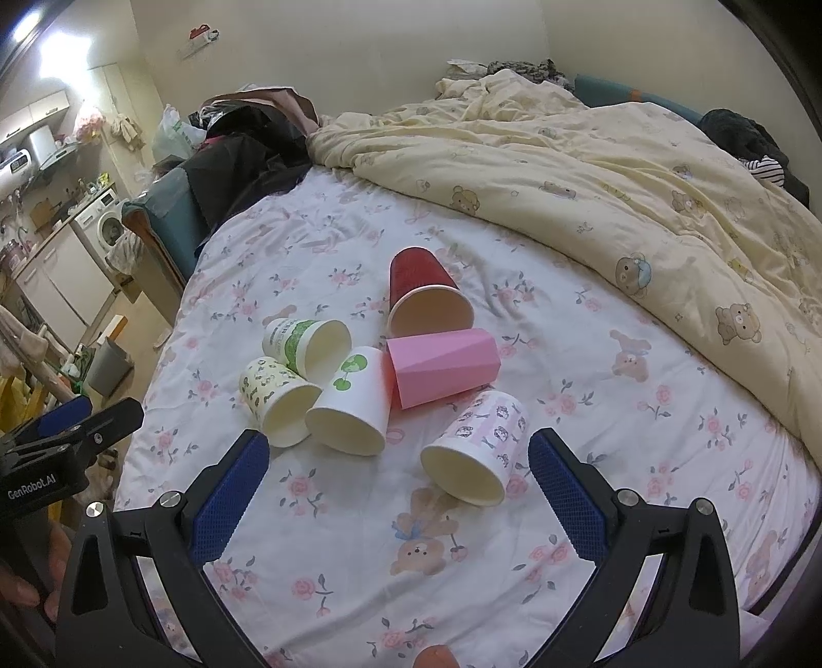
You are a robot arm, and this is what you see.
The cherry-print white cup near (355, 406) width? Approx. 60 mm.
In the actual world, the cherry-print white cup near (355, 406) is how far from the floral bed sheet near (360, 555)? Approx. 125 mm.
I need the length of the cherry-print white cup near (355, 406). Approx. 97 mm.
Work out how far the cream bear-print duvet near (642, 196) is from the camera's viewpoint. Approx. 371 mm.
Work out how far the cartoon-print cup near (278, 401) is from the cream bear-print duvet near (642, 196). Approx. 607 mm.
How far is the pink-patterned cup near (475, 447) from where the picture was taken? Approx. 194 mm.
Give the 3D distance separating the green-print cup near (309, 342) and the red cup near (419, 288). Approx. 116 mm.
